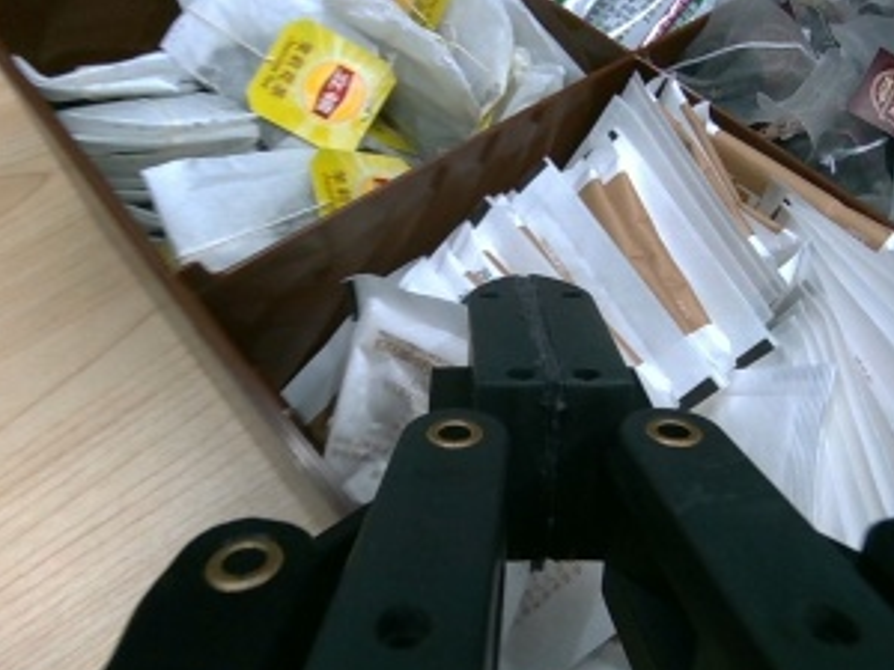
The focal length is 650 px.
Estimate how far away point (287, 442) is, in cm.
9.1
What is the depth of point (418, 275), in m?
0.14
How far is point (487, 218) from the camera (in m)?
0.15
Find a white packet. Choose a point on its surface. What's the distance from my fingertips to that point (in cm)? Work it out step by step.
Where the fingertips would meet: pixel (538, 363), depth: about 11.2 cm
White packet: pixel (236, 203), depth: about 14.1 cm
Ahead = object depth - fingertip depth = 14.1 - 11.2 = 2.9 cm
Right of the fingertips: about -6.3 cm
Down from the fingertips: about -3.4 cm
Total distance = sqrt(ahead^2 + right^2 + down^2) = sqrt(2.9^2 + (-6.3)^2 + (-3.4)^2) = 7.7 cm
